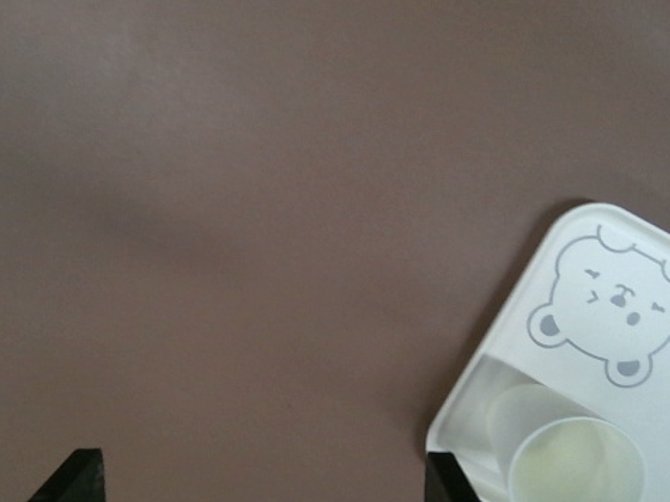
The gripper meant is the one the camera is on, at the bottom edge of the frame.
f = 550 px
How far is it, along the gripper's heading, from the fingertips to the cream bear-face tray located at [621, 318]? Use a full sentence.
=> Along where the gripper points, the separation between its tips and the cream bear-face tray located at [621, 318] is 20.6 centimeters.
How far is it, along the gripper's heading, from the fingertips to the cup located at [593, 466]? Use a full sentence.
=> Along where the gripper points, the separation between its tips and the cup located at [593, 466] is 17.4 centimeters.
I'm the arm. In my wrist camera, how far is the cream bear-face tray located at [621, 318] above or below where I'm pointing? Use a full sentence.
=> In the wrist camera image, the vertical offset of the cream bear-face tray located at [621, 318] from the gripper's pointing line is 1.5 centimeters up.
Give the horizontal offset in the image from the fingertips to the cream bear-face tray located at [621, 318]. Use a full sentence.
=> I need to move sideways to line up with the cream bear-face tray located at [621, 318], and the move is 22.9 centimeters right.
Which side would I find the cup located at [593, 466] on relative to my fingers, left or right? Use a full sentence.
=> Aligning the TCP with the cup located at [593, 466] requires a shift to the right.
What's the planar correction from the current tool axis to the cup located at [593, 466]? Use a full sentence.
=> To line the gripper up with the cup located at [593, 466] in its own frame, it should move 19.7 centimeters right and 7.5 centimeters down.
